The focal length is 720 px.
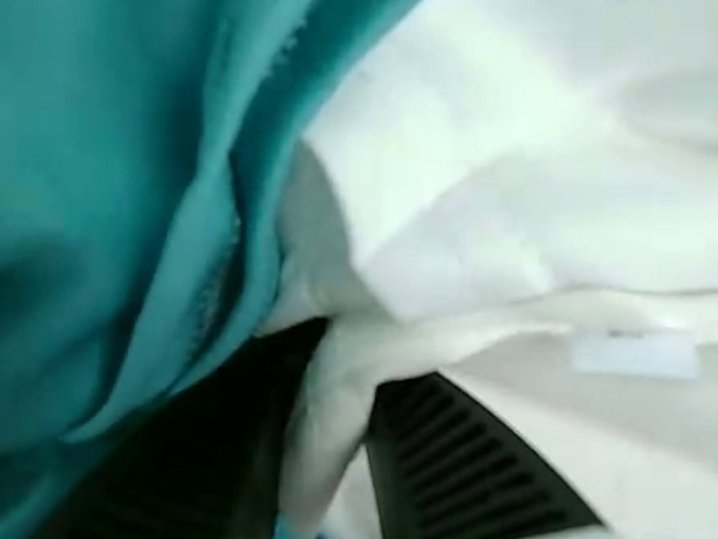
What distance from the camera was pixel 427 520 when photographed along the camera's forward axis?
0.089 metres

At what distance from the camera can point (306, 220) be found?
99mm

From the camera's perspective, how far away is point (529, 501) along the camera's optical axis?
0.297 feet

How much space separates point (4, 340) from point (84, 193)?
19 millimetres

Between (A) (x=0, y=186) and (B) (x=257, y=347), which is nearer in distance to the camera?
(A) (x=0, y=186)

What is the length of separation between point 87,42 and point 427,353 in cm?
6.3

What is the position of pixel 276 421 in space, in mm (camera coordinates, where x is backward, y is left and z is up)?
(-110, 12, -23)

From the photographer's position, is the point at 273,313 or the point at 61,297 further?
the point at 273,313

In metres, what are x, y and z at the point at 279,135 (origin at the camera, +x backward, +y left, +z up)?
(-0.084, 0.009, 0.016)

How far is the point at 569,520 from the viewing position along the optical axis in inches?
3.40

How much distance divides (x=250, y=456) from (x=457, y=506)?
0.093 ft

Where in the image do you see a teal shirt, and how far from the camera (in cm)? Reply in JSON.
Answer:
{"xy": [69, 93], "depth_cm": 8.1}

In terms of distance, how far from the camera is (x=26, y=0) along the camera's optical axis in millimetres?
79

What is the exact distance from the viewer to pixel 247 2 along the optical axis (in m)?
0.079

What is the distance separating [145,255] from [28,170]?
0.051 feet

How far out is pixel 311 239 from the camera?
10.1 cm

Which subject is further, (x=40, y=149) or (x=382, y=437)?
(x=382, y=437)

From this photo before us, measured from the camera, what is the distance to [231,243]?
0.300 ft
